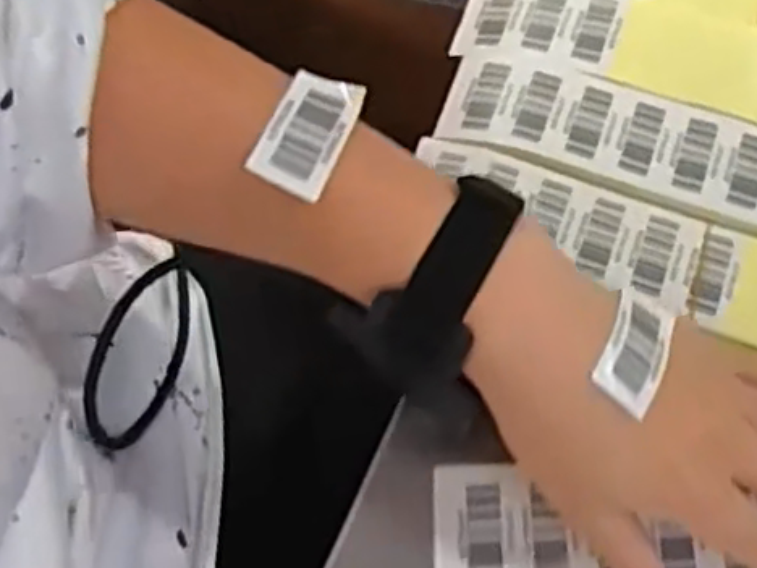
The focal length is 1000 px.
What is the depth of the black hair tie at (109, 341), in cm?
45.6
